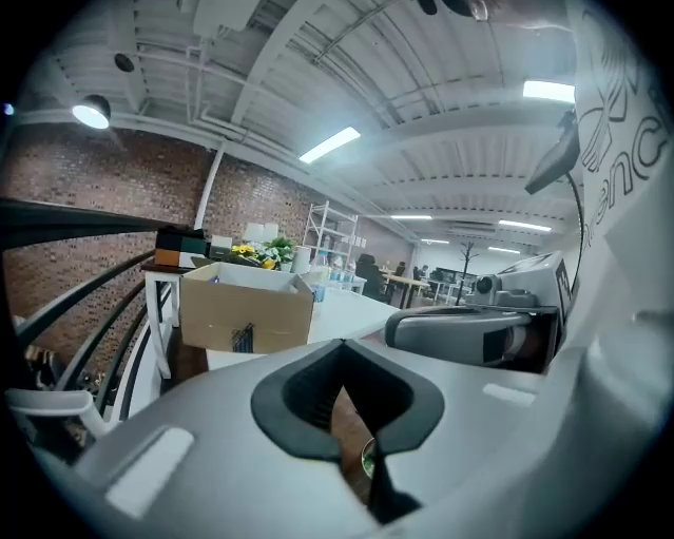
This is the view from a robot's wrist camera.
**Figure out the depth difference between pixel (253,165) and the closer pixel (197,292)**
2.35 meters

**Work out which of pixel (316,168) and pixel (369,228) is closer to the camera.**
pixel (316,168)

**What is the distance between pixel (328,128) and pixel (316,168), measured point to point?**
1.15 meters

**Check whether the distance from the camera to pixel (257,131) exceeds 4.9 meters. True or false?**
false

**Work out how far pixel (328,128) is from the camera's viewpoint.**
2.05 meters

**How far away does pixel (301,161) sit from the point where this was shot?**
2.97 meters

